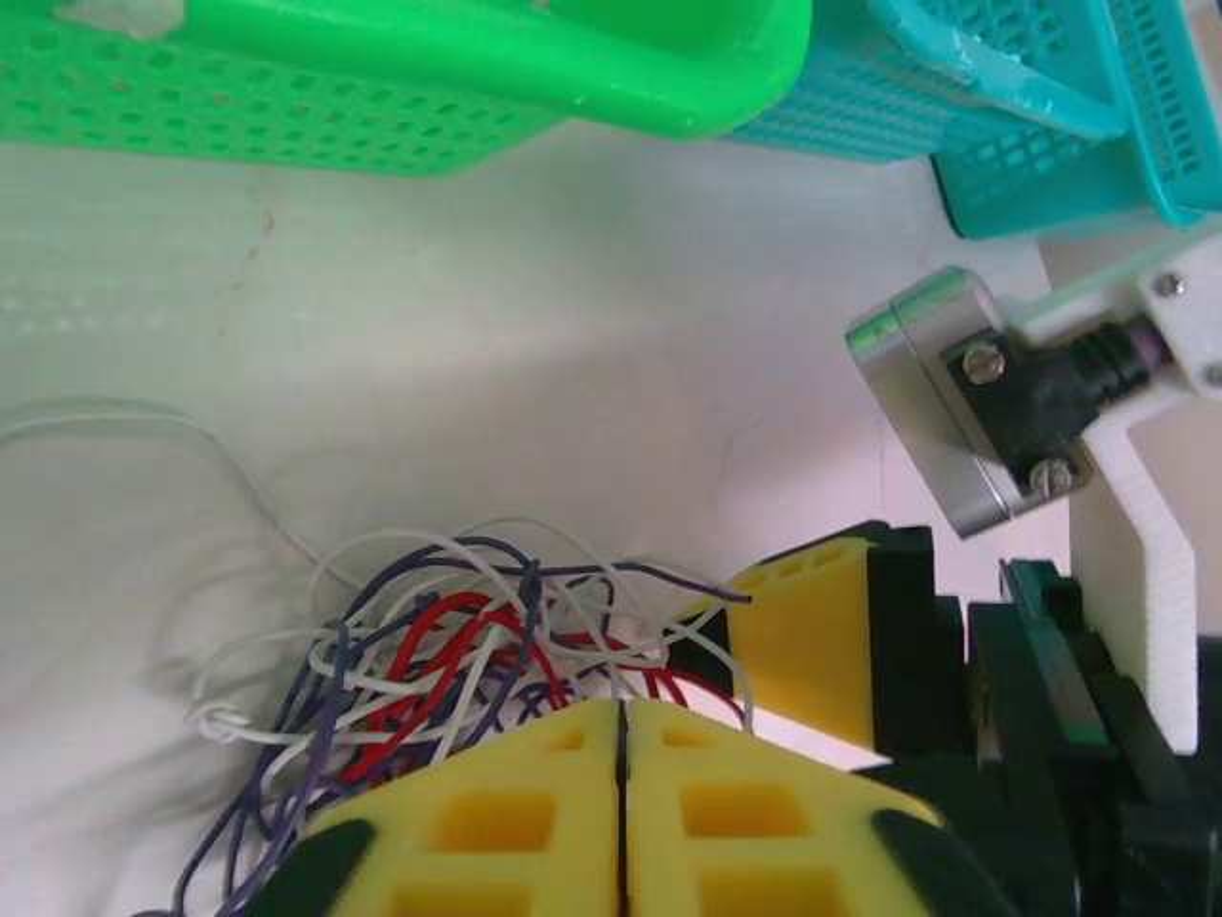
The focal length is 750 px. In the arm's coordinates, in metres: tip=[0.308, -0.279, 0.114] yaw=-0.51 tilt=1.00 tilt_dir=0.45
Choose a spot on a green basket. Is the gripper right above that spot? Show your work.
Green basket: pixel (340, 100)
Where the gripper would land: (384, 726)
Error right in the picture ≈ -0.032 m
Error up in the picture ≈ 0.109 m
Picture right, in the arm's axes = (cos(yaw), sin(yaw)) = (cos(-0.51), sin(-0.51)) = (0.873, -0.488)
Picture up, in the arm's axes = (-sin(yaw), cos(yaw)) = (0.488, 0.873)
Move = error right × picture right + error up × picture up = -0.032 × (0.873, -0.488) + 0.109 × (0.488, 0.873) = (0.025, 0.111) m
Goal = tip + move = (0.308, -0.279) + (0.025, 0.111) = (0.333, -0.168) m
Length of the move = √(0.025² + 0.111²) = 0.114 m
Lined up (within 0.02 m)? 0.114 ≥ 0.02, so no
